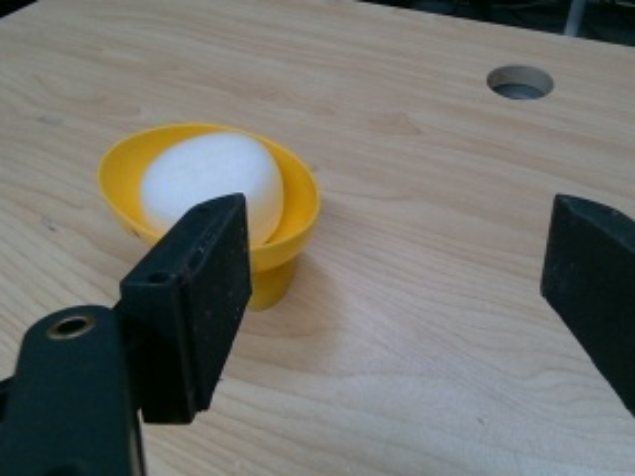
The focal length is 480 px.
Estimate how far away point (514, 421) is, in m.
0.20
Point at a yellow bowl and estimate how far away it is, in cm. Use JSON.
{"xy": [131, 153], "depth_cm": 25.8}
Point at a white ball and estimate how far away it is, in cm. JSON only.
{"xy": [220, 164], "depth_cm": 22.3}
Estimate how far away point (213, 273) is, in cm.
8.1
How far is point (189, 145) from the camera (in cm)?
23.6
